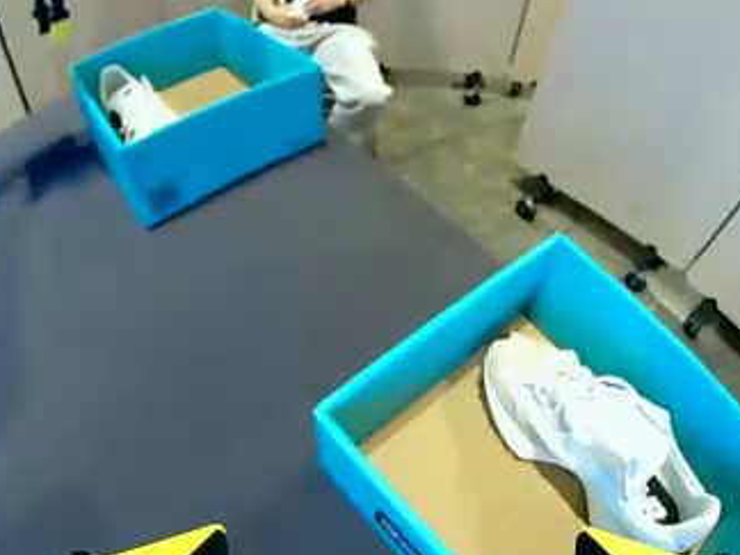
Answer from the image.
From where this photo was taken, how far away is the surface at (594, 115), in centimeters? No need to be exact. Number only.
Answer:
148
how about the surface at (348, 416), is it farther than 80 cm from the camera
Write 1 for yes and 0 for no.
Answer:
0
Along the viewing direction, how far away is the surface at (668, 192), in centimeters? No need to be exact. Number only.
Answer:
144
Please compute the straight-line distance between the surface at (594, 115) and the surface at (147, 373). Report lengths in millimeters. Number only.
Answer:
1576
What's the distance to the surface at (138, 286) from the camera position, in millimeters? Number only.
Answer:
559
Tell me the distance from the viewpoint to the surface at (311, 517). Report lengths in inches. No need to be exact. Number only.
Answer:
16
